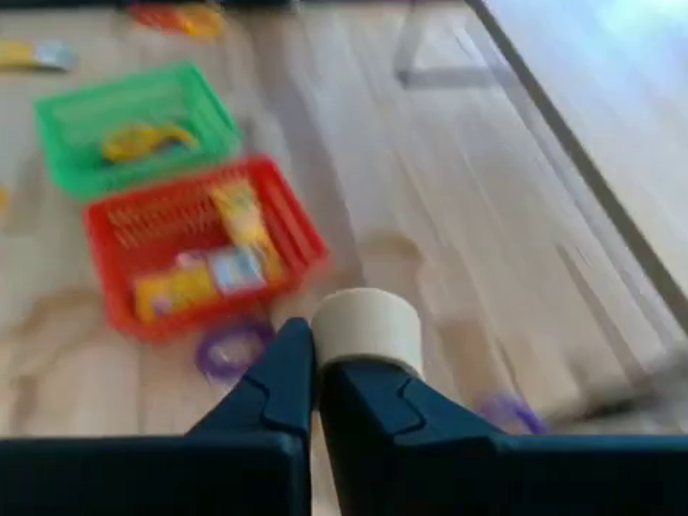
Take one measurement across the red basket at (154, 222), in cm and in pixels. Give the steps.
Physical size ≈ 11.2 cm
Edges: (186, 177), (227, 316)
Size in pixels = √((227 − 186)² + (316 − 177)²) = 145 px
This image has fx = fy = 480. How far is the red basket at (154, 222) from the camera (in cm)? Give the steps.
Depth = focal length × physical size / size in pixels = 480 × 11.2 / 145 = 37.1 cm
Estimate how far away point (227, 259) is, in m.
0.345
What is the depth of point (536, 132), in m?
0.501
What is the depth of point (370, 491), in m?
0.068
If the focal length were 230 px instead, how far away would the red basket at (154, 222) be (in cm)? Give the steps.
Depth = focal length × physical size / size in pixels = 230 × 11.2 / 145 = 17.8 cm
